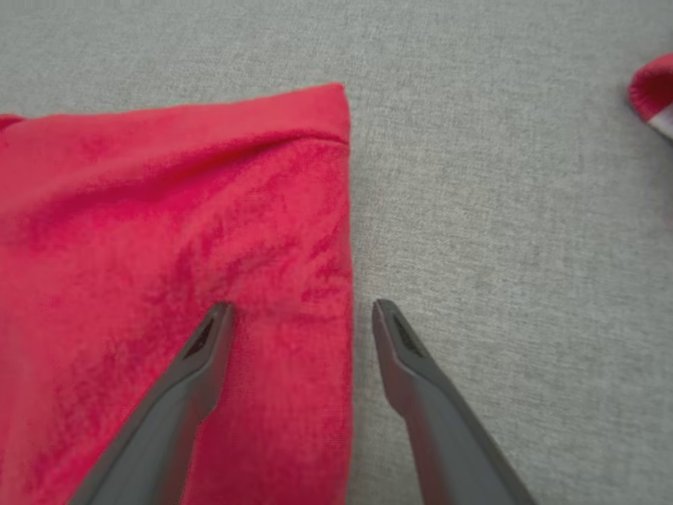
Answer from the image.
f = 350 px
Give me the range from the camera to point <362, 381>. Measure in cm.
Roughly 10.7 cm
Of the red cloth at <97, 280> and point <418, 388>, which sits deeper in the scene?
The red cloth at <97, 280>
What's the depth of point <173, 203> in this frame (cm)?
Roughly 11.4 cm
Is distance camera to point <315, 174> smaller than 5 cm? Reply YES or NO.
NO
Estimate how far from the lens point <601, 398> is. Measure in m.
Roughly 0.106 m
